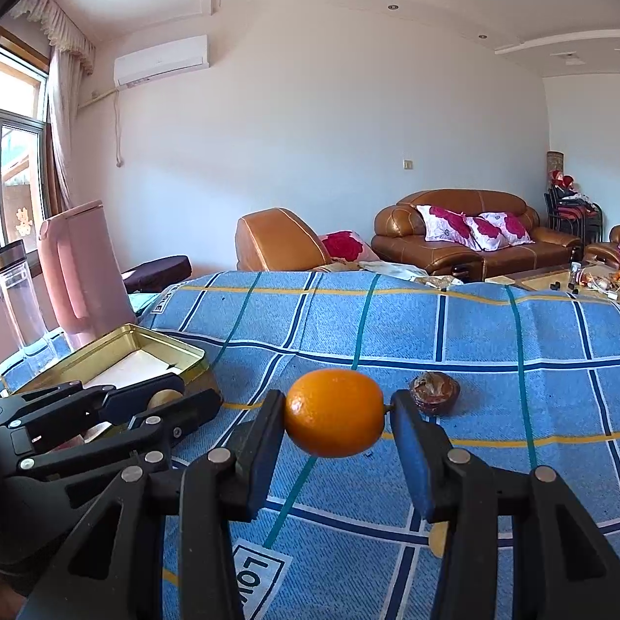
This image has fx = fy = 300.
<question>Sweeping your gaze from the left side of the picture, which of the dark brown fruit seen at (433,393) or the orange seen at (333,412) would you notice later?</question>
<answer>the dark brown fruit</answer>
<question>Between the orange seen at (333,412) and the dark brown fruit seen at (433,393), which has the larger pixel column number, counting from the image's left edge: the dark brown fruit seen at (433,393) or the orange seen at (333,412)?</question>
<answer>the dark brown fruit</answer>
